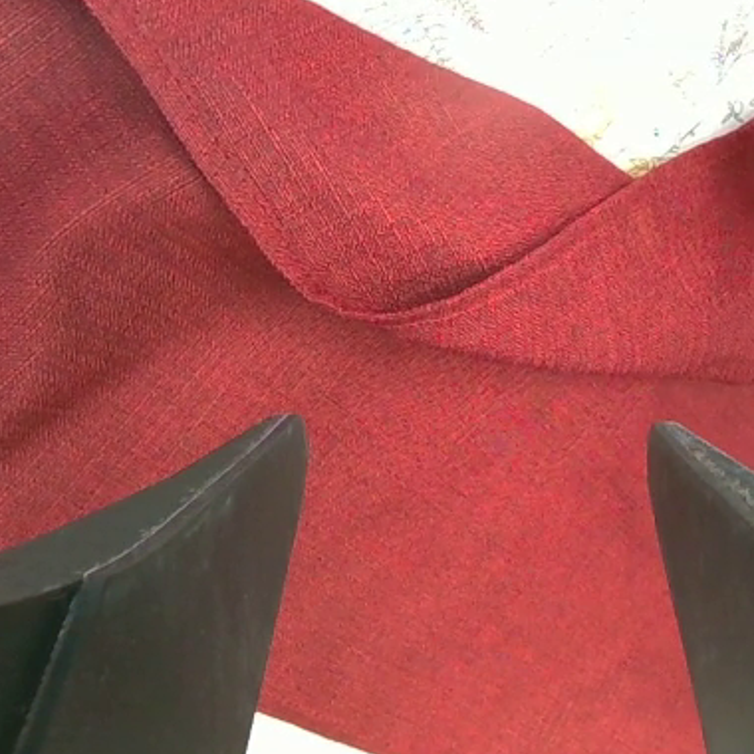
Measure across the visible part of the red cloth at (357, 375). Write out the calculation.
True size: about 21.4 cm
Edge pixels: (288, 719), (421, 60)
Size in pixels = sqrt((421 - 288)^2 + (719 - 60)^2) = 672 px
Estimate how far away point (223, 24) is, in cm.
19.6
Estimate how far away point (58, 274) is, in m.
0.189
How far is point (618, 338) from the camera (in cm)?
26.6
